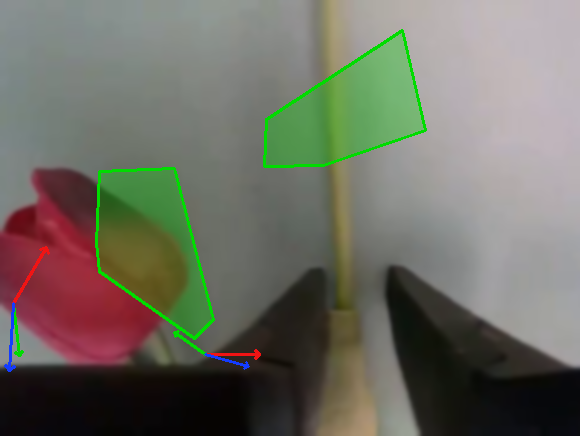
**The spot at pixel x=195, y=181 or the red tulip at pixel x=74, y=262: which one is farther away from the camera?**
spot at pixel x=195, y=181

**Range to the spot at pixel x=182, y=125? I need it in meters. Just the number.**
0.100

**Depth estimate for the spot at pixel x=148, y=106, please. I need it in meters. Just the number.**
0.100

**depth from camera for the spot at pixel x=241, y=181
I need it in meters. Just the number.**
0.101

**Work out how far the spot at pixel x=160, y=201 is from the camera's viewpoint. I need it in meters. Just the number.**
0.107

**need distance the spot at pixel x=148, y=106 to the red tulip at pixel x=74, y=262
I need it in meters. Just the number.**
0.043

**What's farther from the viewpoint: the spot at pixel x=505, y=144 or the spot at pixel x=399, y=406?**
spot at pixel x=399, y=406

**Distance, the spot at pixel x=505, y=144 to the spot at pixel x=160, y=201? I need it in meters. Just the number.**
0.088

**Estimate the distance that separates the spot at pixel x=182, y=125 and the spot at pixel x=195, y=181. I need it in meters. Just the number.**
0.014

